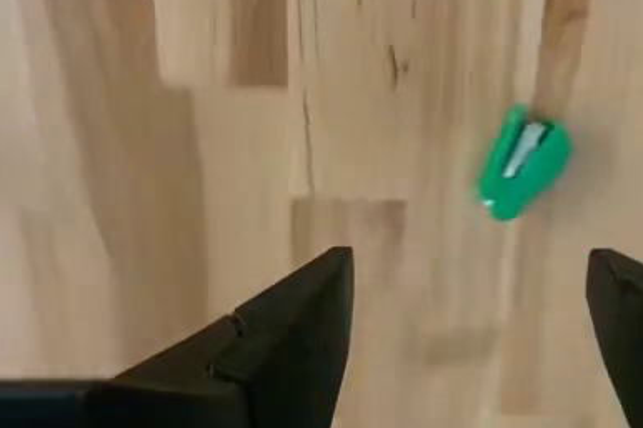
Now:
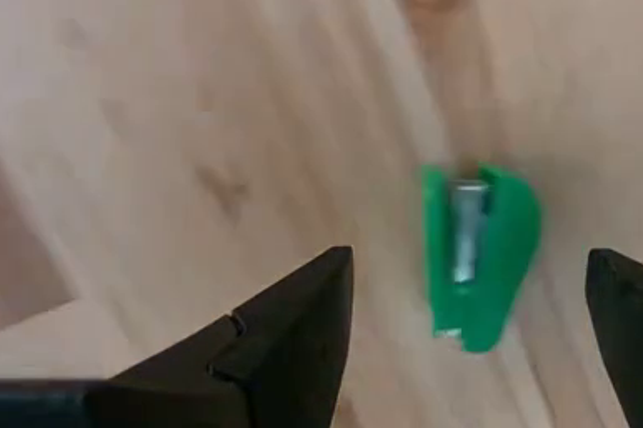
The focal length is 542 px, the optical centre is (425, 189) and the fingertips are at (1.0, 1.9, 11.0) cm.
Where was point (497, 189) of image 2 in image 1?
[551, 132]
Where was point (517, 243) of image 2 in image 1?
[548, 167]
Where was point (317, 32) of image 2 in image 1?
[490, 3]
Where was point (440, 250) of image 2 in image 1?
[502, 153]
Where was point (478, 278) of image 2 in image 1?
[517, 178]
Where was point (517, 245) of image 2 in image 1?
[548, 168]
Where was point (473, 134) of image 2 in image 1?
[551, 95]
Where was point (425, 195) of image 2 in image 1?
[508, 119]
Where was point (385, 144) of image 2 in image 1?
[498, 77]
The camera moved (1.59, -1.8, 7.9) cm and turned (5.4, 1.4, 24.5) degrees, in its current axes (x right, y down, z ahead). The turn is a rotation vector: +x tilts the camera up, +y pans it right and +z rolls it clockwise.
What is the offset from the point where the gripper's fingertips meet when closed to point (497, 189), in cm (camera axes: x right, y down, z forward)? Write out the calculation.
Same point in image 1: (551, 132)
Lens distortion: small
Corrected for the turn = (551, 132) rotated by (-5.4, -1.4, -24.5) degrees = (513, 138)
Parallax in y = 138 - 189 = -51 px
Pixels from centre = 138 - 189 = -51 px
Depth = (focal length · move down - pixels from centre · move ahead) / parallax = (542 · (-1.8) - (-51) · 7.9) / (-51) = (-975.6 - (-402.9)) / (-51) = -572.7 / (-51) = 11.2 cm
Right of the camera = (x - centre x) · depth / focal length = (497 - 425) · 11.2 / 542 = 1.5 cm
Down from the camera = (y - centre y) · depth / focal length = (189 - 189) · 11.2 / 542 = 0.0 cm
From the fingertips = (right, down, depth) - fingertips = (1.5, 0.0, 11.2) - (1.0, 1.9, 11.0) = (0.5, -1.9, 0.2) cm
Between the fingers? maybe
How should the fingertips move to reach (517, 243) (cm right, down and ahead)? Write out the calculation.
Same point in image 1: (548, 167)
Lens distortion: small
Corrected for the turn = (548, 167) rotated by (-5.4, -1.4, -24.5) degrees = (525, 171)
Parallax in y = 171 - 243 = -72 px
Pixels from centre = 171 - 189 = -18 px
Depth = (focal length · move down - pixels from centre · move ahead) / parallax = (542 · (-1.8) - (-18) · 7.9) / (-72) = (-975.6 - (-142.2)) / (-72) = -833.4 / (-72) = 11.6 cm
Right of the camera = (x - centre x) · depth / focal length = (517 - 425) · 11.6 / 542 = 2.0 cm
Down from the camera = (y - centre y) · depth / focal length = (243 - 189) · 11.6 / 542 = 1.2 cm
From the fingertips = (right, down, depth) - fingertips = (2.0, 1.2, 11.6) - (1.0, 1.9, 11.0) = (1.0, -0.7, 0.6) cm
Between the fingers? maybe
